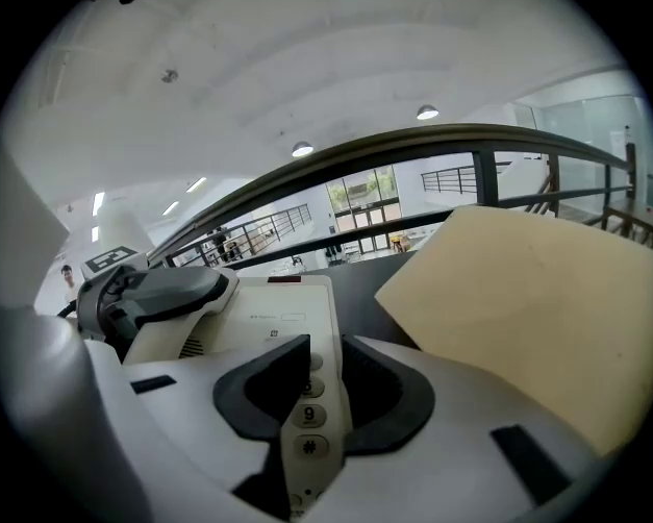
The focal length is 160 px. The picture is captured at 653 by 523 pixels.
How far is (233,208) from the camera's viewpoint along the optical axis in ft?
1.459

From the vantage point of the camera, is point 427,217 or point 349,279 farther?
point 427,217

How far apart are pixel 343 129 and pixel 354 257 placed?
517.9cm

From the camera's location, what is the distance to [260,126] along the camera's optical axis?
10.194 ft

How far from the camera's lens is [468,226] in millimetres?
131

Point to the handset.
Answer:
[159, 337]

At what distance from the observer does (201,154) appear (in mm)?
2369

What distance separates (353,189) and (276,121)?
4.064 m

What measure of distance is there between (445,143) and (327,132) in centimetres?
549.7

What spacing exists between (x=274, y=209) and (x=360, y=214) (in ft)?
12.379

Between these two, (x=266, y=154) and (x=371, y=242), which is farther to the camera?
(x=371, y=242)

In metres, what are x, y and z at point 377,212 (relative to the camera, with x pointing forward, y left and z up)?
(6.659, -2.278, 2.206)

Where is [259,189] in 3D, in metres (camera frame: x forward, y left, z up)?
(0.405, 0.190, 0.206)

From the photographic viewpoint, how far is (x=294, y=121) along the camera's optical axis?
3333mm

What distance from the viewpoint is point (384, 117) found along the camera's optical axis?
377.0 centimetres

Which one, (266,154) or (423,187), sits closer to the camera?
(266,154)

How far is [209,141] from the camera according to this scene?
7.872ft

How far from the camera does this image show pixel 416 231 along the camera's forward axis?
626.0 centimetres
